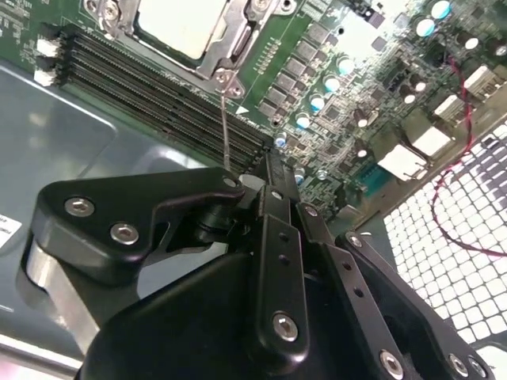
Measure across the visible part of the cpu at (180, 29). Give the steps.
Actual size: about 4.0 cm
Endpoints: (142, 29), (212, 29)
Size in the image = 212 - 142 = 70 px
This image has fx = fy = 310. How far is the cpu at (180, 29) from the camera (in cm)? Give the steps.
Distance = focal length * actual size / size in the image = 310 * 4.0 / 70 = 17.7 cm
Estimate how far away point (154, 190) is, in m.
0.09
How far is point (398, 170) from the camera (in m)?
0.19
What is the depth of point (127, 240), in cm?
6.8
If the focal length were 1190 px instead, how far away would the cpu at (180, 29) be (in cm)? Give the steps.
Distance = focal length * actual size / size in the image = 1190 * 4.0 / 70 = 68.0 cm
